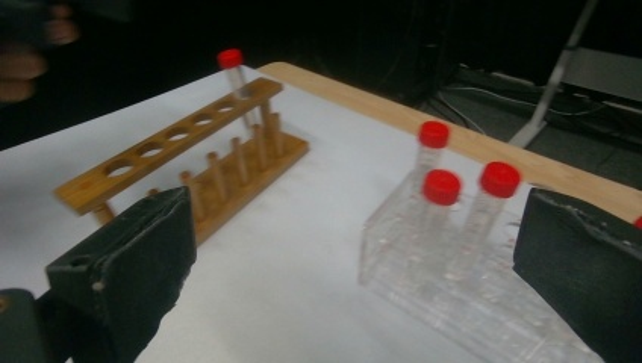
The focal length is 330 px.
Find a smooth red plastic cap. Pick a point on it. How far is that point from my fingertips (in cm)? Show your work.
Where the fingertips would meet: at (346, 200), depth ≈ 11.2 cm
Smooth red plastic cap: at (433, 132), depth ≈ 22.1 cm
Ahead = object depth − fingertip depth = 22.1 − 11.2 = 10.9 cm
Right of the fingertips ≈ 6.8 cm
Down from the fingertips ≈ -3.9 cm
Distance = √(ahead² + right² + down²) = √(10.9² + 6.8² + (-3.9)²) = 13.4 cm
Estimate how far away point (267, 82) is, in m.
0.381
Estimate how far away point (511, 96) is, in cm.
180.3
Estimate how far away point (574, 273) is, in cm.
7.1
